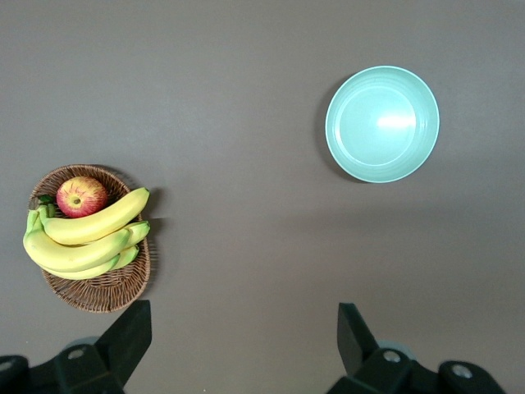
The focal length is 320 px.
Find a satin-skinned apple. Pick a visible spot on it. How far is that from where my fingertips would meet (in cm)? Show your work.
Where the fingertips would meet: at (245, 320), depth ≈ 16.4 cm
Satin-skinned apple: at (80, 196), depth ≈ 51.7 cm
Forward = object depth - fingertip depth = 51.7 - 16.4 = 35.3 cm
Right of the fingertips ≈ -29.1 cm
Down from the fingertips ≈ -6.9 cm
Total distance = sqrt(forward^2 + right^2 + down^2) = sqrt(35.3^2 + (-29.1)^2 + (-6.9)^2) = 46.3 cm
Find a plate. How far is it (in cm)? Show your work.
Location: (383, 112)
Edge pixels: (382, 66), (382, 182)
Size in the image = 182 - 66 = 116 px
Real size ≈ 19.8 cm
Distance from the camera = focal length * real size / size in the image = 320 * 19.8 / 116 = 54.6 cm
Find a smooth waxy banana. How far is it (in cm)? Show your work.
Location: (88, 229)
Edge pixels: (45, 228), (141, 210)
Size in the image = sqrt((141 - 45)^2 + (228 - 210)^2) = 98 px
Real size ≈ 15.2 cm
Distance from the camera = focal length * real size / size in the image = 320 * 15.2 / 98 = 49.6 cm
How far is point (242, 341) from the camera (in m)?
0.639
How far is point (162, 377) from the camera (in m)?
0.652
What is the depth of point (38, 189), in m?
0.554
